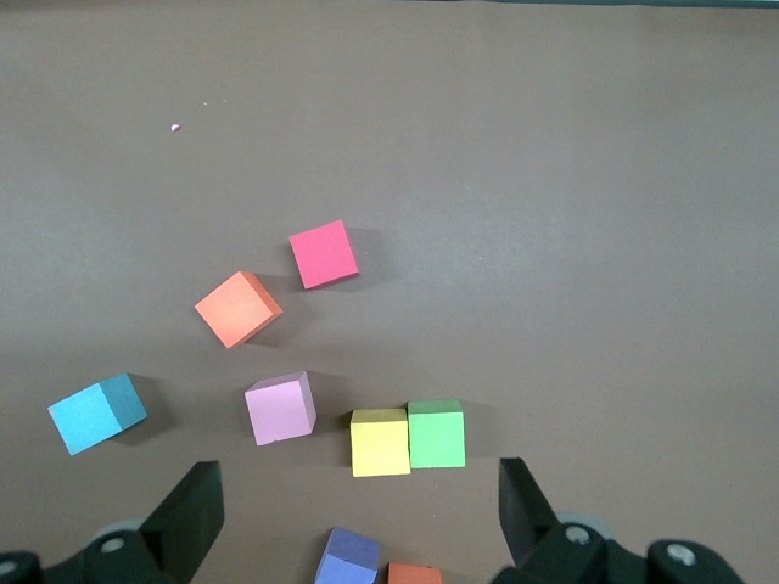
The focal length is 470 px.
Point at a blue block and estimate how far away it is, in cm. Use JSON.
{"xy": [90, 416], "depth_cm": 50.1}
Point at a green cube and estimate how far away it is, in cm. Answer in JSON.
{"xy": [436, 420], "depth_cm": 50.7}
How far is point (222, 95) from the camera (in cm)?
55.8
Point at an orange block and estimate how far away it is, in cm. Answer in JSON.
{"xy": [239, 309], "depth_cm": 49.9}
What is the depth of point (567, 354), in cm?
56.6
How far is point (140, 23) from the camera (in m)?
0.556
